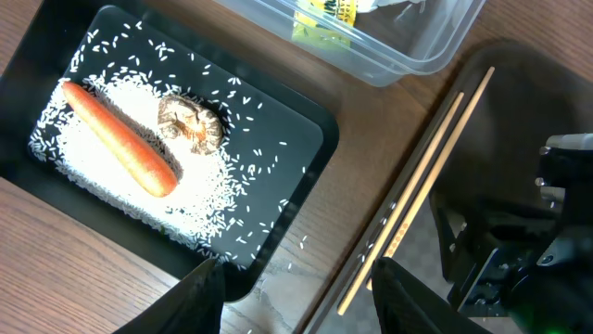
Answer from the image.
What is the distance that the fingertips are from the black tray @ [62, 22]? About 317 millimeters
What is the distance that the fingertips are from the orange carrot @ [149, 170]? About 213 millimeters
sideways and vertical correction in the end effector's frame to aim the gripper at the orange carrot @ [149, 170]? 130 millimeters left and 45 millimeters down
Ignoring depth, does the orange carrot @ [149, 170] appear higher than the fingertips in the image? Yes
